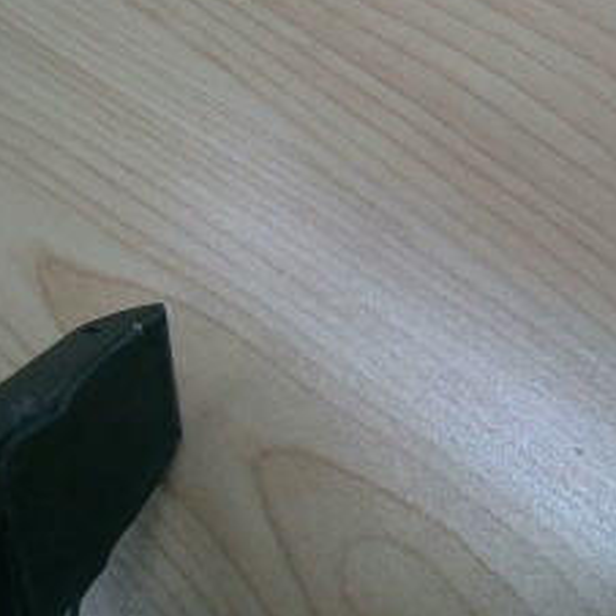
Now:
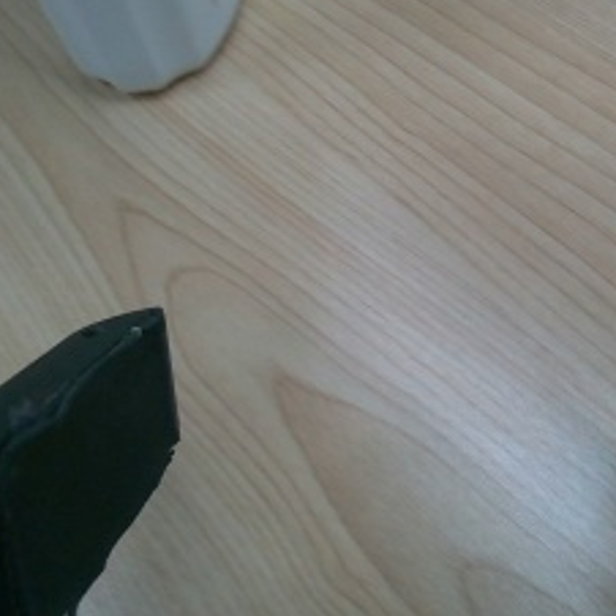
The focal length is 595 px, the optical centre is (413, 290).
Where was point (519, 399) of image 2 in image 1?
[337, 260]
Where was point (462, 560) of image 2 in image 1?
[258, 448]
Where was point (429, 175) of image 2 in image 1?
[244, 26]
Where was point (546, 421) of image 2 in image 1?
[369, 282]
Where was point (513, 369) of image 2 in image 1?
[333, 228]
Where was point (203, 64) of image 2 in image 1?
out of view
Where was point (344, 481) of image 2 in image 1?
hidden
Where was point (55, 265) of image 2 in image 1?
out of view
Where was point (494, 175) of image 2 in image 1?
[322, 21]
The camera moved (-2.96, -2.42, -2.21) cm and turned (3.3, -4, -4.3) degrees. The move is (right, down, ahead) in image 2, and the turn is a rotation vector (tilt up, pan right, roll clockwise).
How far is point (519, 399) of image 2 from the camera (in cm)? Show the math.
Same point in image 1: (337, 260)
Lens distortion: small
Without the rotation = (337, 260) rotated by (-3.3, 4, 4.3) degrees = (380, 290)
Shift in x = 380 - 519 = -139 px
Pixels from centre = 380 - 413 = -33 px
Depth = (focal length * move right - pixels from centre * move ahead) / shift = (595 * (-2.96) - (-33) * (-2.21)) / (-139) = (-1761.2 - 72.93) / (-139) = -1834.13 / (-139) = 13.2 cm
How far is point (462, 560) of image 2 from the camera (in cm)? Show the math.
Same point in image 1: (258, 448)
Lens distortion: small
Without the rotation = (258, 448) rotated by (-3.3, 4, 4.3) degrees = (287, 472)
Shift in x = 287 - 462 = -175 px
Pixels from centre = 287 - 413 = -126 px
Depth = (focal length * move right - pixels from centre * move ahead) / shift = (595 * (-2.96) - (-126) * (-2.21)) / (-175) = (-1761.2 - 278.46) / (-175) = -2039.66 / (-175) = 11.7 cm
